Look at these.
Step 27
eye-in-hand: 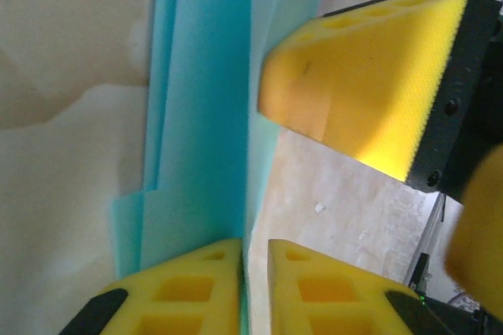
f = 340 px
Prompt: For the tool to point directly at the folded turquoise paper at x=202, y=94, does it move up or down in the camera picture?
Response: up

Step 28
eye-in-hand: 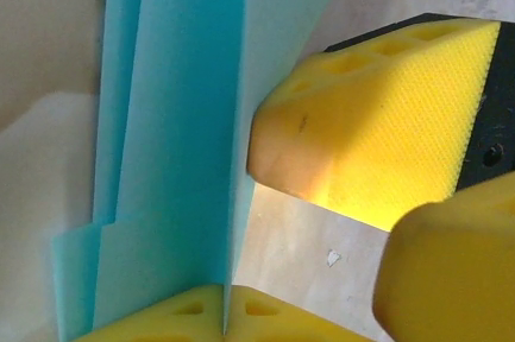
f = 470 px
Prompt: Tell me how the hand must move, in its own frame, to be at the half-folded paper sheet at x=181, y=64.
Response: left by 0.3 in, up by 1.9 in, forward by 0.3 in

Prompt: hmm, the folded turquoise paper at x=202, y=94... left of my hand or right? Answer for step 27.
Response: left

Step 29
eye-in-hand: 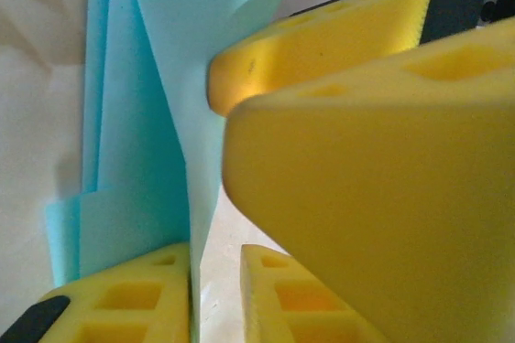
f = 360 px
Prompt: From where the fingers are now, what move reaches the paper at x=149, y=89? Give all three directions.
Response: left by 0.6 in, up by 1.8 in, forward by 0.2 in

